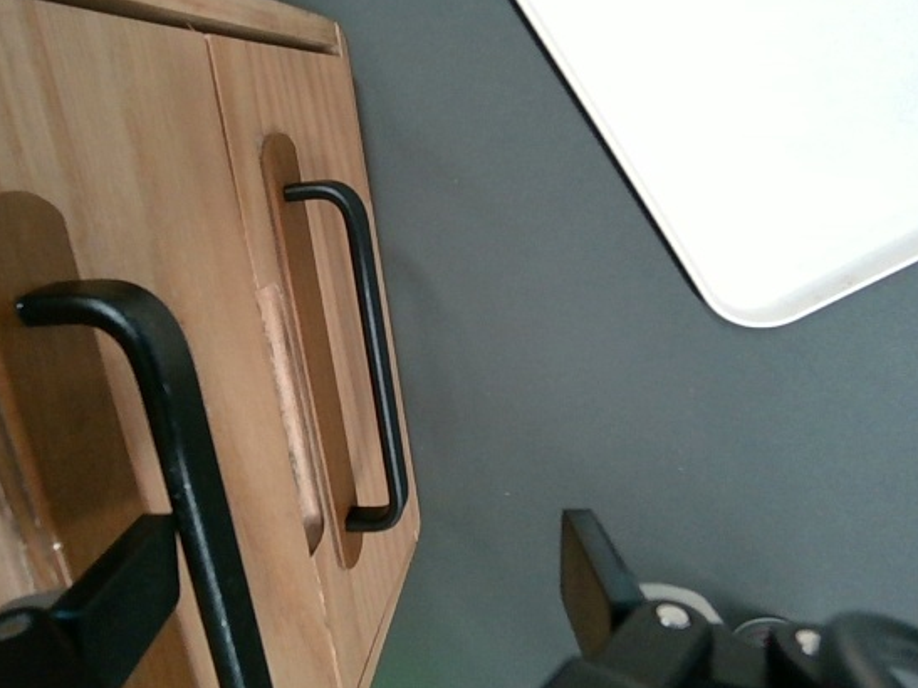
The lateral move that lines the hand up with the tray @ (x=734, y=83) is 18.2 centimeters right.
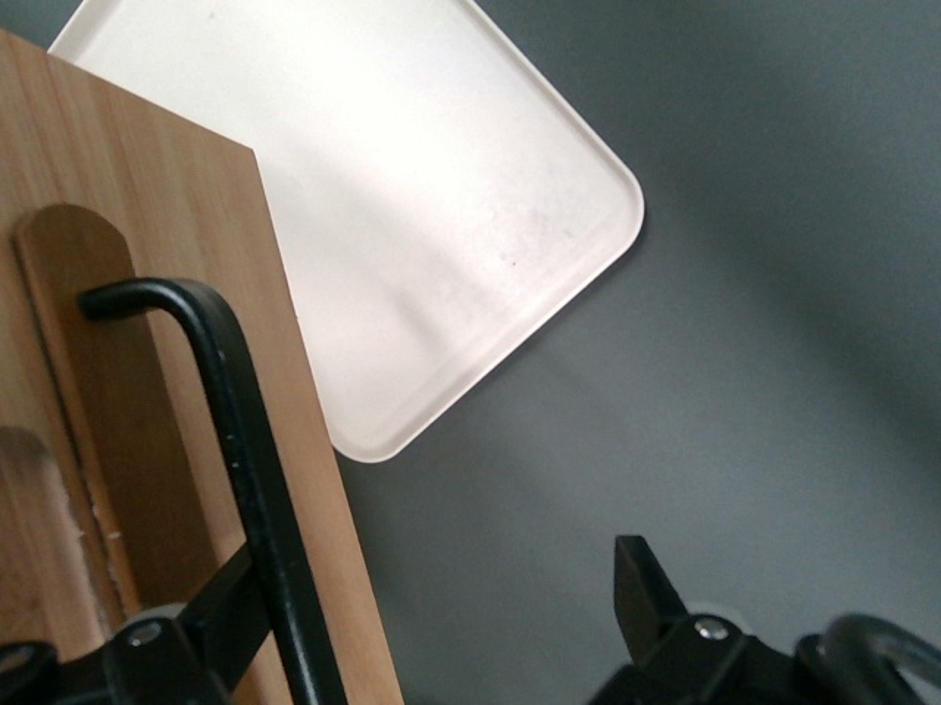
The lateral move that lines the hand up with the black handle @ (x=243, y=470) is 4.1 centimeters left.
